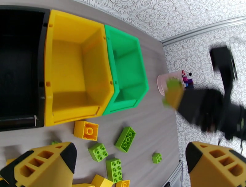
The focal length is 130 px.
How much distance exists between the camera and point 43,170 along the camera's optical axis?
0.05m

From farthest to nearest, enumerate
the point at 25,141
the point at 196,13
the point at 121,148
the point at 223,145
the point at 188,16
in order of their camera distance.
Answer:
1. the point at 223,145
2. the point at 188,16
3. the point at 196,13
4. the point at 121,148
5. the point at 25,141

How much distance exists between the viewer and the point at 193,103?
0.514ft

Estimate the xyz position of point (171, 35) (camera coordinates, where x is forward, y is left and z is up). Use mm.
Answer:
(637, -249, 311)

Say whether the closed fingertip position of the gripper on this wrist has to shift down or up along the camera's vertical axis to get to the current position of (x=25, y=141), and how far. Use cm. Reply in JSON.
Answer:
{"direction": "down", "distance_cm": 3.6}

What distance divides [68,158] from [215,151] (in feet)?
0.35

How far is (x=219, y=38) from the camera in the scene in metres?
0.51

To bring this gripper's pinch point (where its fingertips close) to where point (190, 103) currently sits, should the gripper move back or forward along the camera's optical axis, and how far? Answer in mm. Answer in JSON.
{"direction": "forward", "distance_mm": 69}

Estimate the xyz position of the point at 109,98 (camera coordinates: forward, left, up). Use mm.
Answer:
(231, 32, -12)

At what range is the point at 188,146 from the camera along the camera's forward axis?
0.294 feet

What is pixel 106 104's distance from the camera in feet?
0.78

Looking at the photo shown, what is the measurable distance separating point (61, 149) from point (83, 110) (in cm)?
14.1

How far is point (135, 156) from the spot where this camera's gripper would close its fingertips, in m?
0.31

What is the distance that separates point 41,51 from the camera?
135 mm

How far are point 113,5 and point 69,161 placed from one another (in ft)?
1.44

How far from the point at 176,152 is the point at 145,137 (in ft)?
1.16

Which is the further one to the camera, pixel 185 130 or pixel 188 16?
pixel 185 130

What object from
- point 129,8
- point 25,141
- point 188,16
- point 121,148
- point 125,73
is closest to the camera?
point 25,141

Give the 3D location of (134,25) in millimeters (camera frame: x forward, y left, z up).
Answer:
(502, -32, 284)

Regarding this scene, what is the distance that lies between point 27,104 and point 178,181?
33.91 inches

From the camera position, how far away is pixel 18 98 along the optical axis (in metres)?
0.15

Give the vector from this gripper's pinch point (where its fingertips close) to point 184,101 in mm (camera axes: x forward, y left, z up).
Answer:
(74, -77, 35)

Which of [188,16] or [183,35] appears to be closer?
[188,16]

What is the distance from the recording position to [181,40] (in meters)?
0.65

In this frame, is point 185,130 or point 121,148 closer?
point 121,148

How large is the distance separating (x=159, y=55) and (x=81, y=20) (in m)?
0.50

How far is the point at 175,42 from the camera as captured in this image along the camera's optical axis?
0.68 m
